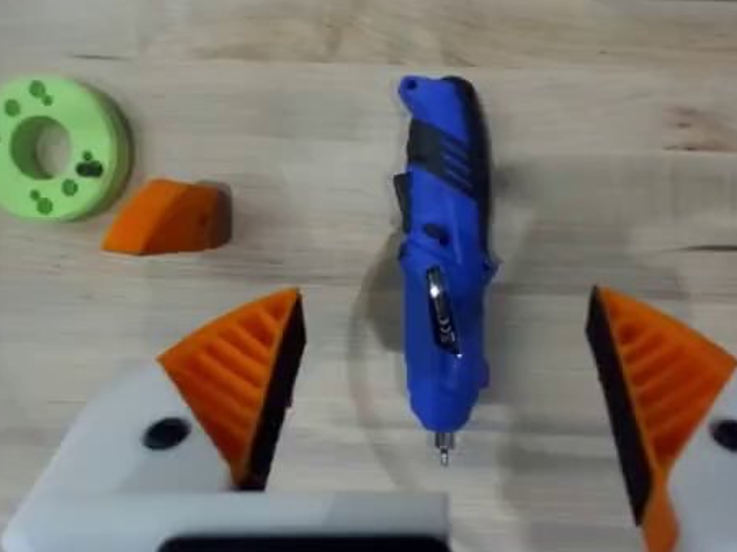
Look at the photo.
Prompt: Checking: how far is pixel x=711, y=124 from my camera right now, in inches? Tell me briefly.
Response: Pixel x=711, y=124 lies at roughly 13.4 in from the camera.

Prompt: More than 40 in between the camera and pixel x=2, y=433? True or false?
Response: false

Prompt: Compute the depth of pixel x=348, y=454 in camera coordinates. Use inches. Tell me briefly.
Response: In this image, the depth of pixel x=348, y=454 is roughly 15.3 in.

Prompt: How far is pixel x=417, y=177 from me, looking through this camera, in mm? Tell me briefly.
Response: Pixel x=417, y=177 lies at roughly 336 mm from the camera.

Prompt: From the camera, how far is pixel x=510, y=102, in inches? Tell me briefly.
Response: The range from the camera to pixel x=510, y=102 is 14.1 in.

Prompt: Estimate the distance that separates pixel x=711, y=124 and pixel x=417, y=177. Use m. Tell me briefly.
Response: Pixel x=417, y=177 lies at a distance from pixel x=711, y=124 of about 0.183 m.

